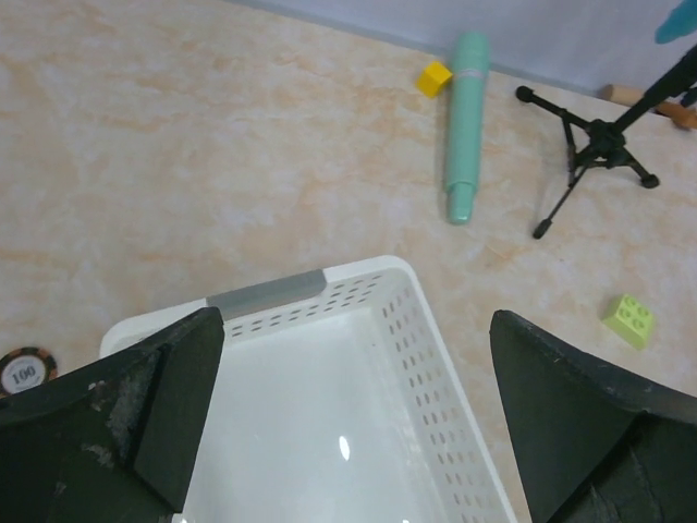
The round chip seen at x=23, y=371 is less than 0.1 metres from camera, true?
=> No
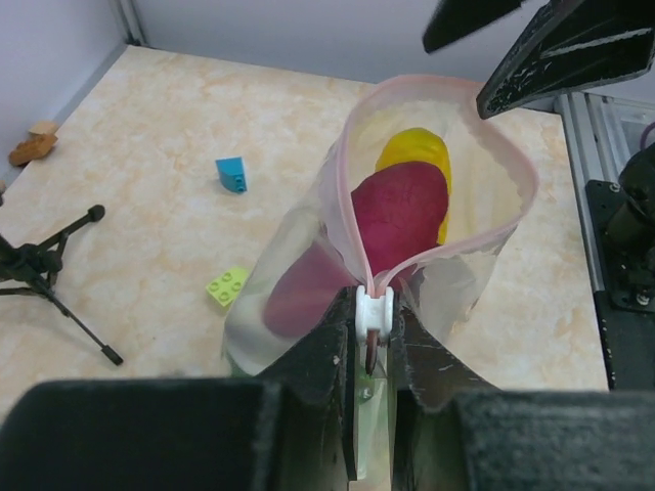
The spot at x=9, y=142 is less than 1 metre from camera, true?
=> Yes
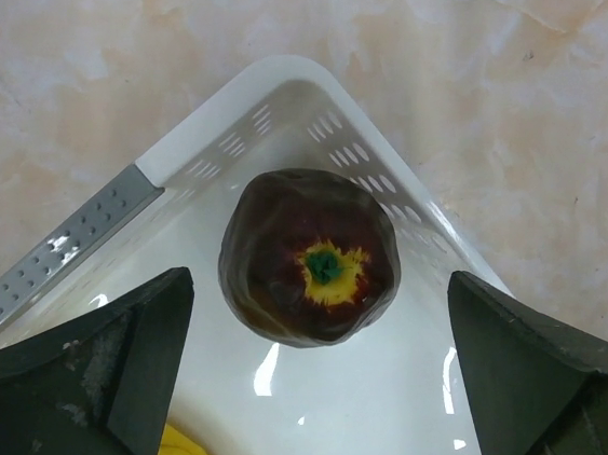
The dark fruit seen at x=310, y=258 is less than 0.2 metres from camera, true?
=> Yes
